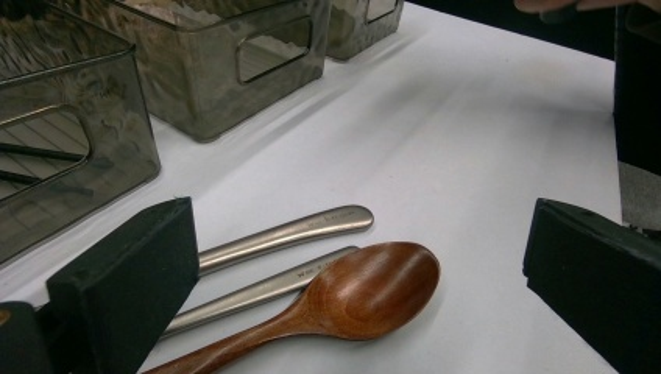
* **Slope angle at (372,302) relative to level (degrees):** 19
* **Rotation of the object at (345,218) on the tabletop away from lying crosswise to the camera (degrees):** 24
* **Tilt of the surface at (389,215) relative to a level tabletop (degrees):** 0
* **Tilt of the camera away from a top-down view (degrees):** 46
